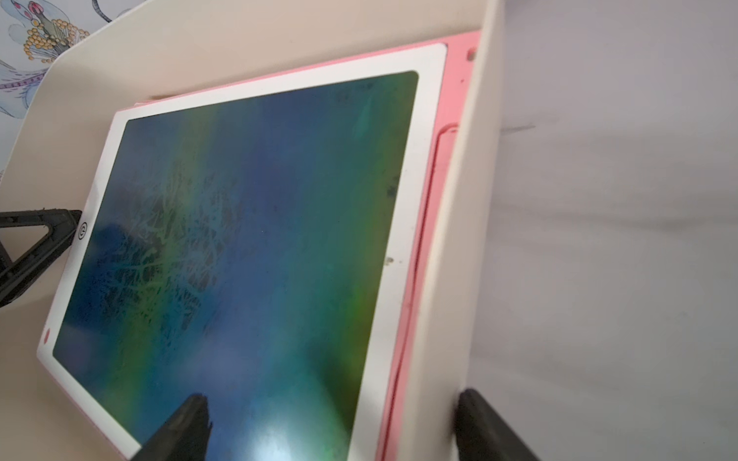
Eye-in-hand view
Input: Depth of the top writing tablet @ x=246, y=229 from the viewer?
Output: From the look of it, the top writing tablet @ x=246, y=229 is 146 millimeters from the camera.
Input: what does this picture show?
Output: a pink and white tablet with a dark blue-green screen sits tilted in a cream-colored bin, with dark gripper tips at the bottom of the view.
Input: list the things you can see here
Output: pink and white tablet, cream bin, black angular piece, dark gripper tips, pale surface, colorful printed pattern
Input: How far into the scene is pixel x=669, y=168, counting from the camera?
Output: Pixel x=669, y=168 appears at a camera distance of 123 millimeters.
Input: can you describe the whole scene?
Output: a cream bin sits on a pale, slightly wrinkled surface, and inside it is a flat tablet with a white border, pink edges and a shiny blue-green screen with faint marks on it. a black angular piece pokes in on the left and two dark gripper tips show along the bottom, one on each side of the bin's wall. part of a colorful printed pattern is visible in the top left corner.
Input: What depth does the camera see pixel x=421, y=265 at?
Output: In camera coordinates, pixel x=421, y=265 has a depth of 106 millimeters.
